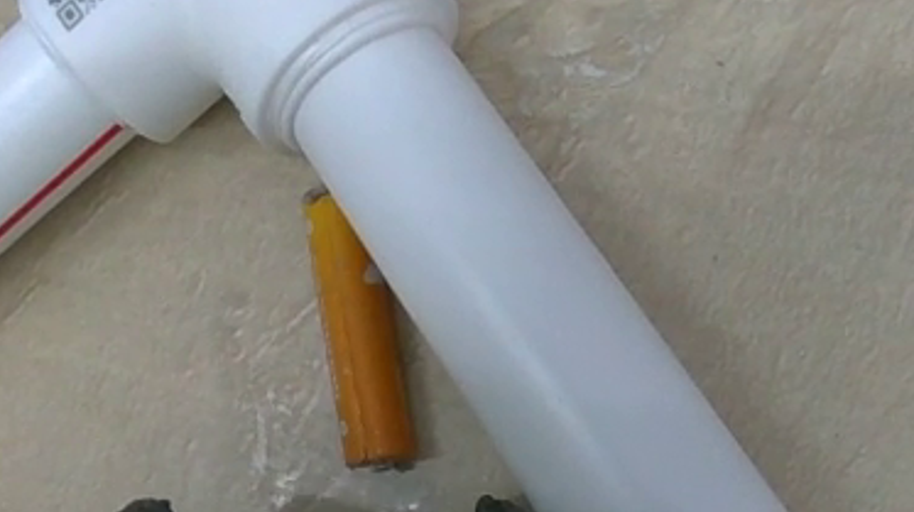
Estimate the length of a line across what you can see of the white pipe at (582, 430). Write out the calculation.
Real size ≈ 2.5 cm
Edge pixels: (517, 478), (678, 361)
Size in the image = √((678 - 517)² + (478 - 361)²) = 199 px
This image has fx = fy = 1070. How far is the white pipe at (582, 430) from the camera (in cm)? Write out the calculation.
Distance from the camera = focal length · real size / size in the image = 1070 · 2.5 / 199 = 13.4 cm
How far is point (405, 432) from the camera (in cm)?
15.6
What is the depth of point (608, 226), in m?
0.15
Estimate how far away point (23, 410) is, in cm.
18.8
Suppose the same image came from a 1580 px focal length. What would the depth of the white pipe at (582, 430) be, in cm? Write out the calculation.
Distance from the camera = focal length · real size / size in the image = 1580 · 2.5 / 199 = 19.8 cm
